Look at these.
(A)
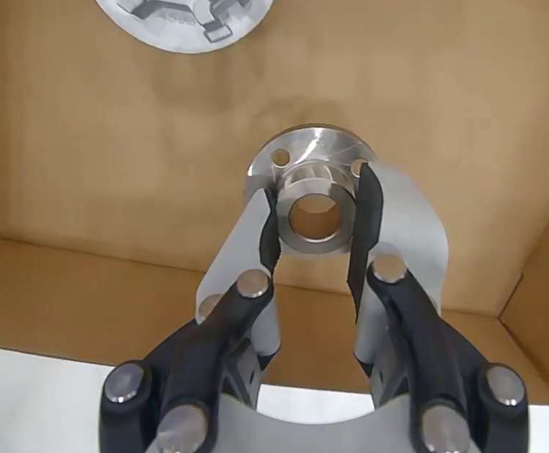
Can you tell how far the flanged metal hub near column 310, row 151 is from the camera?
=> 12.9 cm
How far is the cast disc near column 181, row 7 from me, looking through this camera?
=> 10.2 cm
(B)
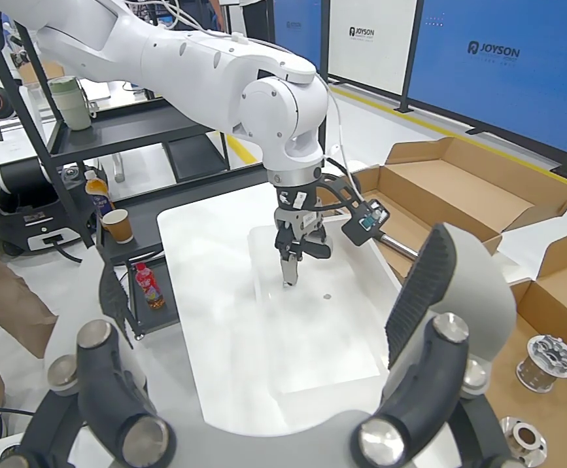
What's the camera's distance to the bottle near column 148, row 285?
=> 118.6 cm
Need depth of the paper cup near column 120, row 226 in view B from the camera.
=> 106.8 cm
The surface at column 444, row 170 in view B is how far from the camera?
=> 75.9 cm
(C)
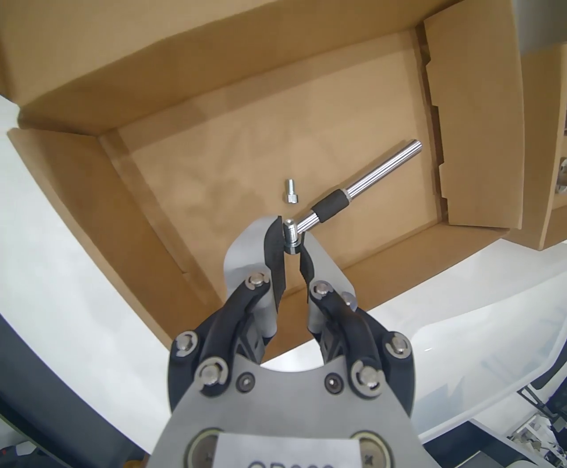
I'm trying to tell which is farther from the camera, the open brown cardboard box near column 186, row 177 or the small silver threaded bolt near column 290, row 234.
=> The open brown cardboard box
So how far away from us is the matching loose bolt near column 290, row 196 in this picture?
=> 19.5 cm
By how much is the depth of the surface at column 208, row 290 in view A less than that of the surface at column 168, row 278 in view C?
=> 7.9 cm
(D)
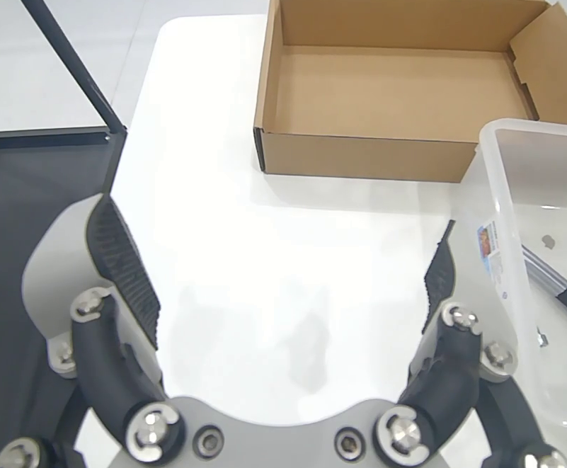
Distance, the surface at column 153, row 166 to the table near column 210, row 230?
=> 10.2 cm
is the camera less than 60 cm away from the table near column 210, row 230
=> Yes
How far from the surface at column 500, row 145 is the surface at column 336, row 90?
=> 19.5 cm
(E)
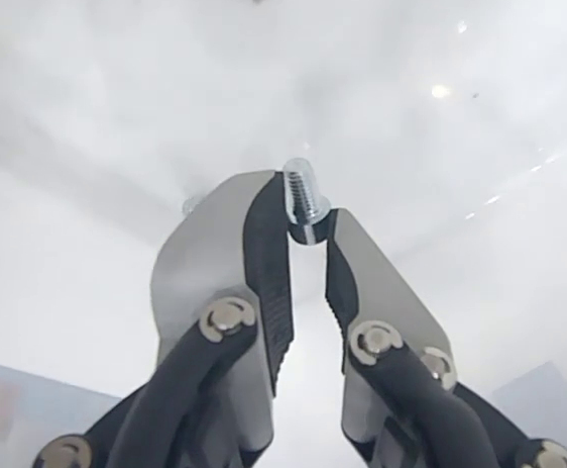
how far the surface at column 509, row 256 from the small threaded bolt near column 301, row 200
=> 10.9 cm
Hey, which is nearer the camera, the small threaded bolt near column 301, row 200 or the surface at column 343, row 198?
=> The small threaded bolt near column 301, row 200
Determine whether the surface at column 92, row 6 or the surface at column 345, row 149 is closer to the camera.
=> The surface at column 92, row 6
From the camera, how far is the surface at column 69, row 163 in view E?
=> 13.5 cm
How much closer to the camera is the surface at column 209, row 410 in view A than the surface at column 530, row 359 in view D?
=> 12.3 cm
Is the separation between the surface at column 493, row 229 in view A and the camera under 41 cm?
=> Yes
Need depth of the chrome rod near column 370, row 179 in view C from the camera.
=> 20.6 cm
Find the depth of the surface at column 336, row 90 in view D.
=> 39.2 cm
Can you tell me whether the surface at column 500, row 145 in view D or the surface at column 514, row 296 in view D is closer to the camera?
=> The surface at column 514, row 296 in view D
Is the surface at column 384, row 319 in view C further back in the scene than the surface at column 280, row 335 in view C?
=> Yes
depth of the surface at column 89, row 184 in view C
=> 12.8 cm
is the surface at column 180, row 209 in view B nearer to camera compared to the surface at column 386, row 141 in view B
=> Yes
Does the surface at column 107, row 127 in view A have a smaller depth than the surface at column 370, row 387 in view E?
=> No
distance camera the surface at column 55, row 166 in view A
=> 18.9 cm
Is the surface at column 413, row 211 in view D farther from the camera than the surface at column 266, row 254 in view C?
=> Yes
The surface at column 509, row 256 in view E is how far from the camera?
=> 19.5 cm
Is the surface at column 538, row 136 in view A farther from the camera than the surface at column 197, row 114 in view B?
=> No
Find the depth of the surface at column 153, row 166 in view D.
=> 35.1 cm
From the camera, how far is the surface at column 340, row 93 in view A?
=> 17.0 cm
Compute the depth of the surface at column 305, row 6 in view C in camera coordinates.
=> 11.5 cm
